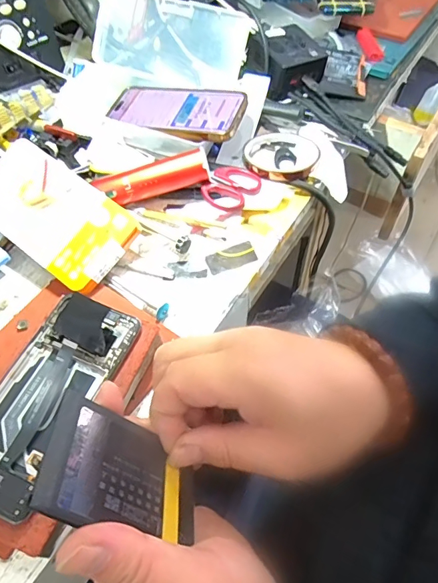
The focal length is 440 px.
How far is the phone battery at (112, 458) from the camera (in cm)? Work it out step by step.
Endpoints: (41, 461), (193, 513)
Physical span: about 7.9 cm
Apparent span = sqrt((193 - 41)^2 + (513 - 461)^2) = 161 px
Distance from the camera = focal length * physical span / apparent span = 440 * 7.9 / 161 = 21.6 cm
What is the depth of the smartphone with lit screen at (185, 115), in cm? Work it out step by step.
Endpoints: (108, 111), (243, 116)
Physical span: about 15.7 cm
Apparent span = sqrt((243 - 108)^2 + (116 - 111)^2) = 135 px
Distance from the camera = focal length * physical span / apparent span = 440 * 15.7 / 135 = 51.2 cm
